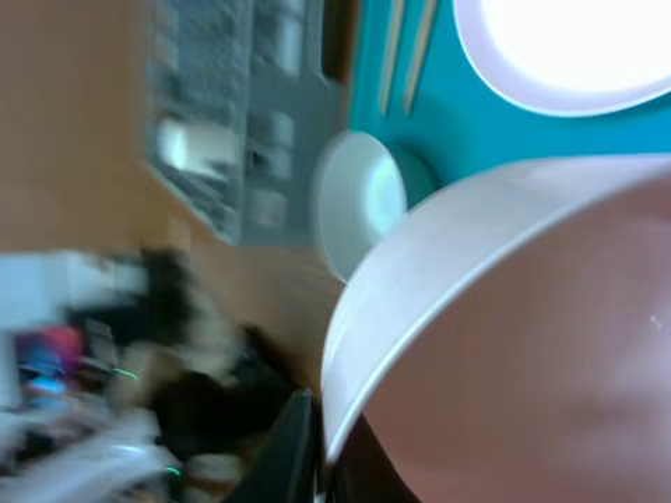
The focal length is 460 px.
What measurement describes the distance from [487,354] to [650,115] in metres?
0.17

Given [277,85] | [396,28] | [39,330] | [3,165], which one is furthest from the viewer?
[39,330]

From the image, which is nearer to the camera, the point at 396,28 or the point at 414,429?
the point at 414,429

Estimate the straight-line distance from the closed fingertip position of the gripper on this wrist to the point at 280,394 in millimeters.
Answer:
477

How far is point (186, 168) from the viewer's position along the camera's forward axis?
0.54m

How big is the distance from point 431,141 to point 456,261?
29.0 cm

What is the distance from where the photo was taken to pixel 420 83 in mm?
349

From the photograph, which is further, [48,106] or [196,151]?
[48,106]

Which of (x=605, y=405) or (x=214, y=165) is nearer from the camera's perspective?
(x=605, y=405)

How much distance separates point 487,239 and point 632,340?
0.09 meters

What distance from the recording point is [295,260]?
1.781 feet

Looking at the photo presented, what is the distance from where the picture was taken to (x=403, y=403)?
0.410 feet

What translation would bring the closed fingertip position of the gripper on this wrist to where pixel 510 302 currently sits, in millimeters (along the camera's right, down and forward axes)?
(52, -20, 32)

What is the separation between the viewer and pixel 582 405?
13.3cm

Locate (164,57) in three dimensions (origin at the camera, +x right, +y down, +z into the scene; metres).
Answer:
(-0.296, -0.336, 0.771)

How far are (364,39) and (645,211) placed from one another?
1.075 ft

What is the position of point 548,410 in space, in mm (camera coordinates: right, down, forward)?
(62, 46, 134)

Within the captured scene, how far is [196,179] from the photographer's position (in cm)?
65.3

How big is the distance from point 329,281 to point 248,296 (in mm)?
233

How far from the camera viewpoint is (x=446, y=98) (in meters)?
0.33

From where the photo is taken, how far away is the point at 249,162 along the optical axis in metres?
0.42

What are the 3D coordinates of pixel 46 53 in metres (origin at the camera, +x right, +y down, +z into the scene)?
(-0.503, -0.345, 0.765)

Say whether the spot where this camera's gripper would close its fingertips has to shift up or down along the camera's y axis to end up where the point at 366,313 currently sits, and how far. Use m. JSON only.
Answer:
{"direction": "up", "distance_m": 0.023}

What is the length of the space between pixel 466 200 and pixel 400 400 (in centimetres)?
6.1

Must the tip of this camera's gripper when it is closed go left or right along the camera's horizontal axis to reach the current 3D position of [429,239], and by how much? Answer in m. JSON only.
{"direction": "right", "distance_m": 0.021}

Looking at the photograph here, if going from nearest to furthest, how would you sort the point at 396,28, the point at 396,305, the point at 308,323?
the point at 396,305
the point at 396,28
the point at 308,323

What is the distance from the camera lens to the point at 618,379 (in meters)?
0.13
